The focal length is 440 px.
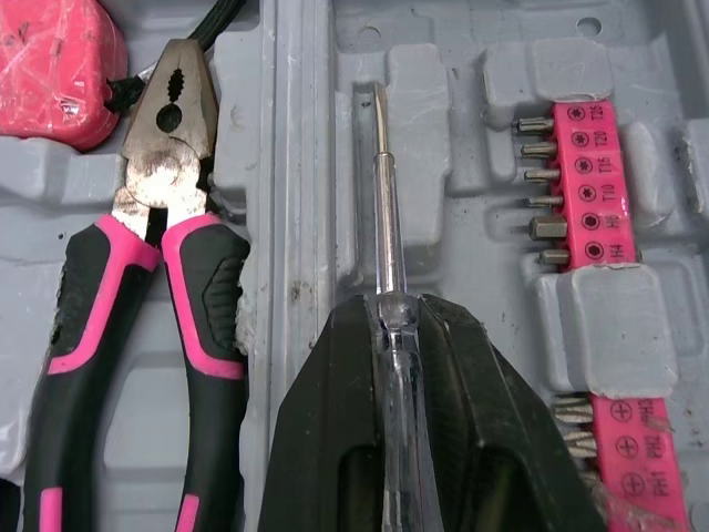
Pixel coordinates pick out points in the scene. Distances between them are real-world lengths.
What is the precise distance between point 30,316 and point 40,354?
11mm

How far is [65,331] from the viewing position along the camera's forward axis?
0.112 meters

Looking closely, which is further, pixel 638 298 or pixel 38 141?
pixel 38 141

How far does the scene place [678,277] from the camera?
0.116 m

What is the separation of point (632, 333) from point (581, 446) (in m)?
0.029

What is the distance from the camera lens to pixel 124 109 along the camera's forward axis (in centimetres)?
13.8

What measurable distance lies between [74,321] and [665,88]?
0.176 meters

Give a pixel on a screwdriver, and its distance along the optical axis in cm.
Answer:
(384, 212), 10.6 cm

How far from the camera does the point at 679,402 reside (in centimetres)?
11.1

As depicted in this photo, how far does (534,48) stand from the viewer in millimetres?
122

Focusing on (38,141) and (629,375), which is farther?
(38,141)

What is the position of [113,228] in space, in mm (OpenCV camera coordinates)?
(-65, -10, 115)

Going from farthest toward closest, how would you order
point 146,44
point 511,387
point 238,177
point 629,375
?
point 146,44 → point 238,177 → point 629,375 → point 511,387

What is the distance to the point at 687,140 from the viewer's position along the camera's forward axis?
0.116m

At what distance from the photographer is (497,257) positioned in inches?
4.62

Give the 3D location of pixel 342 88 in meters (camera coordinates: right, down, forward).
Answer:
(-0.004, -0.052, 0.128)

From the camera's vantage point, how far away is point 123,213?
0.120 m
